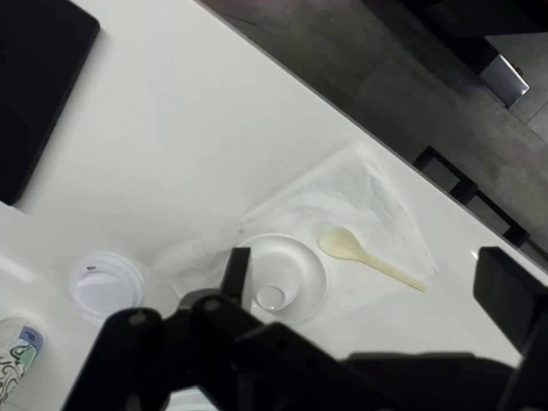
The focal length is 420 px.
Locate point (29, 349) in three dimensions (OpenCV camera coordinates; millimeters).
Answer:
(-292, 173, 510)

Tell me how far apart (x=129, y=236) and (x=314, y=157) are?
9.21 inches

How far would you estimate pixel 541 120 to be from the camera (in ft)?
3.794

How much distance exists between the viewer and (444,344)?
502mm

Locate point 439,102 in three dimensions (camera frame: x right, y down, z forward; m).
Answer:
(0.467, -0.290, 1.166)

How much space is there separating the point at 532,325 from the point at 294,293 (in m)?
0.373

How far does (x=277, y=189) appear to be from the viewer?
0.450 metres

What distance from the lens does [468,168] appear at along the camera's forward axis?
1229 millimetres

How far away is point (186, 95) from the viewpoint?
0.424 meters

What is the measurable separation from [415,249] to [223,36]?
0.974ft

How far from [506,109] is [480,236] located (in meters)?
0.880

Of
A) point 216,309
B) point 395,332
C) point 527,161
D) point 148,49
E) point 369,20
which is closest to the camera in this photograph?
point 216,309

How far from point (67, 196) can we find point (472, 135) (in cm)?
109.0

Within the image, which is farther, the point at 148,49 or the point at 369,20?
the point at 369,20

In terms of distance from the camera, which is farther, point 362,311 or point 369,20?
point 369,20

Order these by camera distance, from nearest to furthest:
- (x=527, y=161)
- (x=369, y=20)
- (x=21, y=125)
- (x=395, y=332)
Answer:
(x=21, y=125)
(x=395, y=332)
(x=369, y=20)
(x=527, y=161)

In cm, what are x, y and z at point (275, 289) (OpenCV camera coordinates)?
(0.3, 9.8, 48.6)

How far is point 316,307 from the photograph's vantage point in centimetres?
48.1

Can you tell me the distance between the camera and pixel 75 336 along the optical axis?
1.818ft

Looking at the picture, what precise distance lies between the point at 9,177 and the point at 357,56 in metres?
0.932

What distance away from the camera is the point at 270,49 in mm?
1167

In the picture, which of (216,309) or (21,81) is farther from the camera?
(21,81)

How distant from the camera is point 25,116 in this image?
0.443 meters
